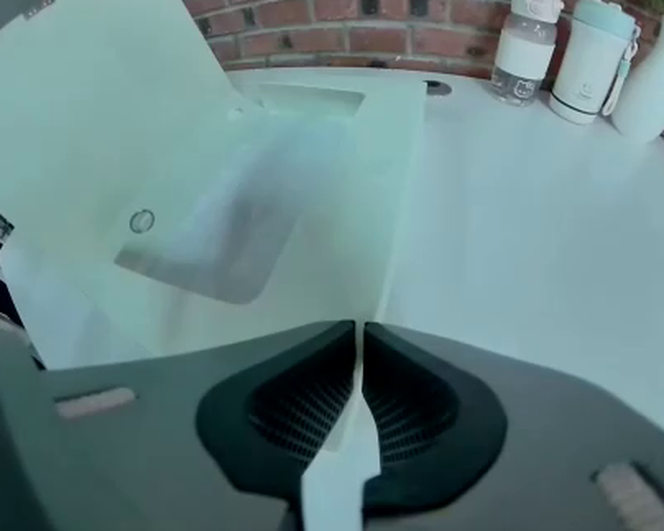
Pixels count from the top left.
Question: In three-dimensional space, how far apart are point (493, 18) and point (222, 0)? (in cm)
Answer: ~51 centimeters

Question: How far back from the lens is point (493, 18)? (in cm)
Answer: ~21 centimeters

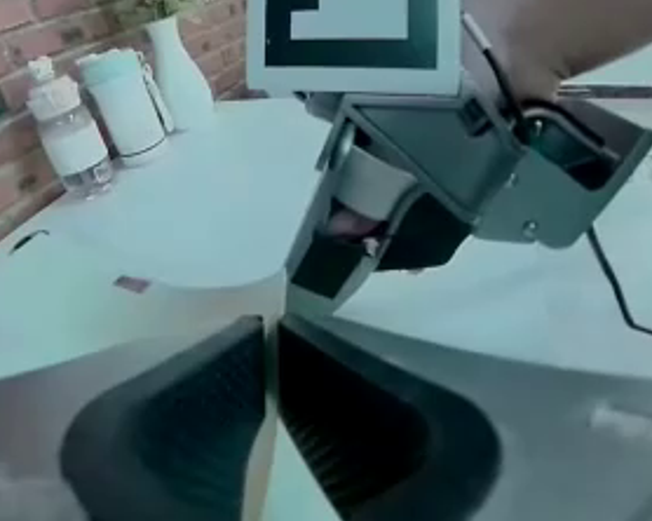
Question: In three-dimensional space, how far apart are point (90, 64) and point (315, 83)? (in cm)
Answer: ~45 centimeters

Question: How far back from the lens is point (505, 19)? (in cm)
Answer: ~11 centimeters

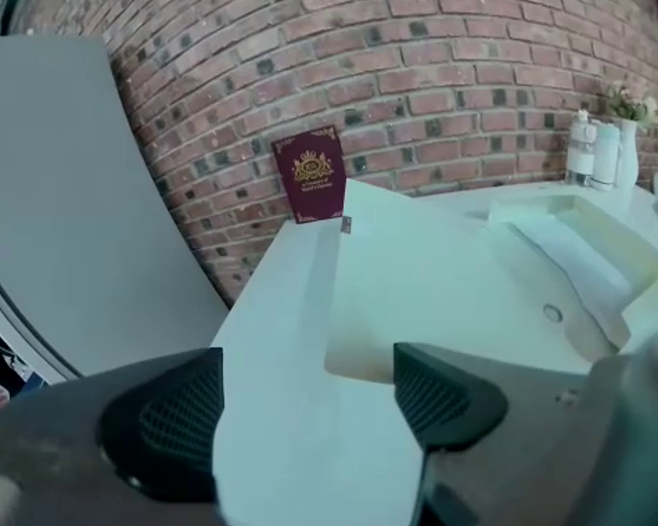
Question: In three-dimensional space, how far apart are point (158, 166) and point (403, 187)? (in cm)
Answer: ~75 centimeters

Question: How far back from the lens is point (360, 407)? (in cm)
Answer: ~18 centimeters

